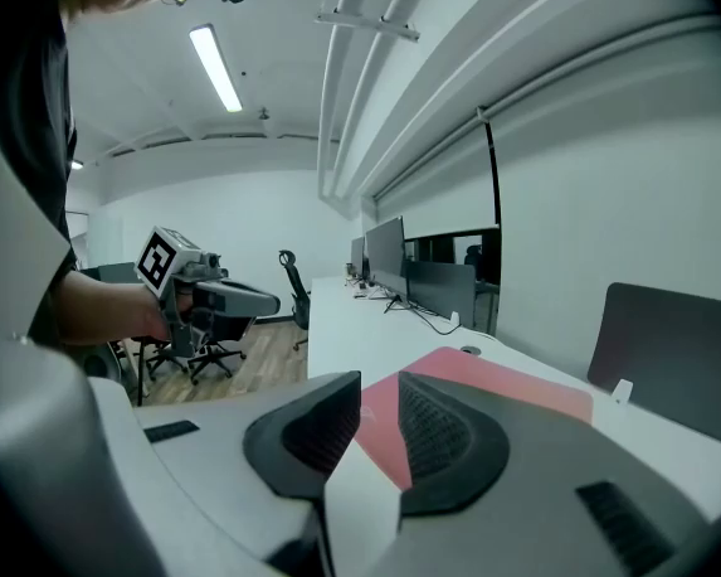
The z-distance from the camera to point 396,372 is 48 centimetres.
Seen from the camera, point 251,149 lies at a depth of 261 centimetres.
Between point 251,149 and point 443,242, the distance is 353 centimetres.
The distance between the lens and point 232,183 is 258 centimetres.
